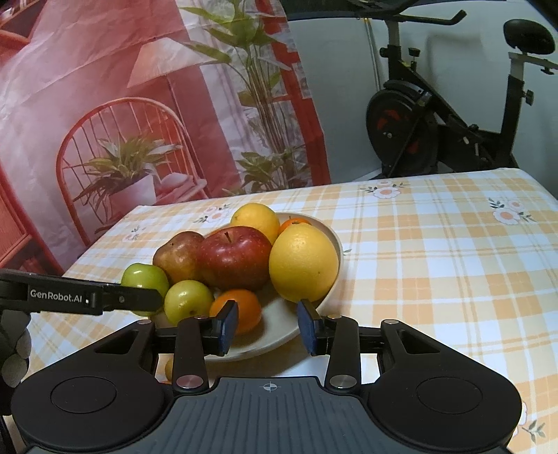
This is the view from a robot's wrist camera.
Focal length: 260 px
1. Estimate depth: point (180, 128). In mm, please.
684 mm.
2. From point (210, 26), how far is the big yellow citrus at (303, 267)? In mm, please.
829 mm.
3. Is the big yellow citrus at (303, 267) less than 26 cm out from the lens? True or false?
True.
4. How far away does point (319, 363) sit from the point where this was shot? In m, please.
0.169 m.
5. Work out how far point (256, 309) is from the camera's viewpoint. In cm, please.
19.8 cm.
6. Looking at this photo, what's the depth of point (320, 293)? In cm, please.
18.7 cm.
